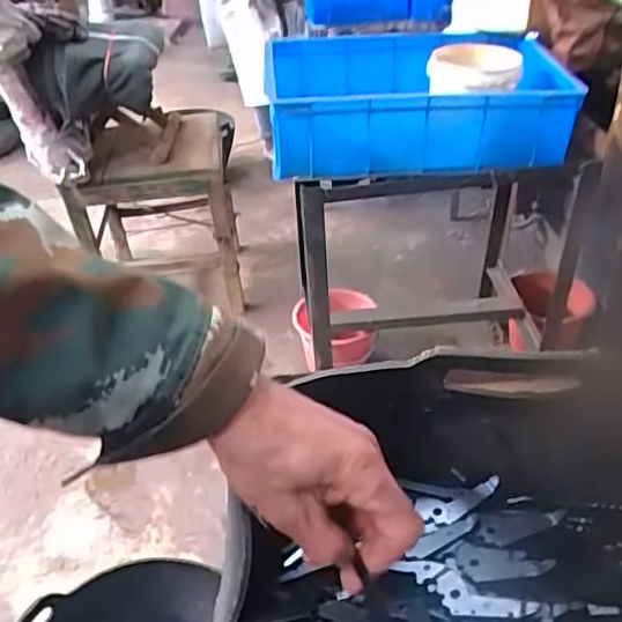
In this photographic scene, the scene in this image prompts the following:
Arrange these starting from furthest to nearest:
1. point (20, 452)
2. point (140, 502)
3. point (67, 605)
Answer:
point (20, 452) > point (140, 502) > point (67, 605)

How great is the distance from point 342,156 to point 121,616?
0.849m

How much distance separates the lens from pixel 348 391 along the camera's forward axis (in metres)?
0.485

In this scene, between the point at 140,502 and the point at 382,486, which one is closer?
the point at 382,486

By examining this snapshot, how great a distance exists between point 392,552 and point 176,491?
1287 mm

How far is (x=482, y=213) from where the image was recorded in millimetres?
2355

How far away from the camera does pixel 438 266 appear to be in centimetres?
222.3

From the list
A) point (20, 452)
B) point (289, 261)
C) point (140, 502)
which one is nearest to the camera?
point (140, 502)

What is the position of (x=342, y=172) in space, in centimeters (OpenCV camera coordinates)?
(5.5, -24.0, 115.3)

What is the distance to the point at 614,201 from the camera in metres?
1.495

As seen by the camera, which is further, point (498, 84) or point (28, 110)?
point (28, 110)

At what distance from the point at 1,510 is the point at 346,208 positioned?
1.494 metres

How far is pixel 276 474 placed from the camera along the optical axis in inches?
13.00

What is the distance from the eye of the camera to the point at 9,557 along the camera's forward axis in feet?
4.499

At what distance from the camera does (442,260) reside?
87.18 inches

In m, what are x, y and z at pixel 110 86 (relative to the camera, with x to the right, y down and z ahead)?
(-0.475, -0.532, 1.569)

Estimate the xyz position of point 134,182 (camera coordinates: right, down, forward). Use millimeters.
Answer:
(-470, -343, 1767)

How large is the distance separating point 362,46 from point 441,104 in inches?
13.31

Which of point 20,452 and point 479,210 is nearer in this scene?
point 20,452

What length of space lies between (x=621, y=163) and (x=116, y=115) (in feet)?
4.340

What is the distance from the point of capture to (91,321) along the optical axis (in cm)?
29.8

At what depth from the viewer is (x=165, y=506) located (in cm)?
143.6

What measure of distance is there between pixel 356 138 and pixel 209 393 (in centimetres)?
85.4
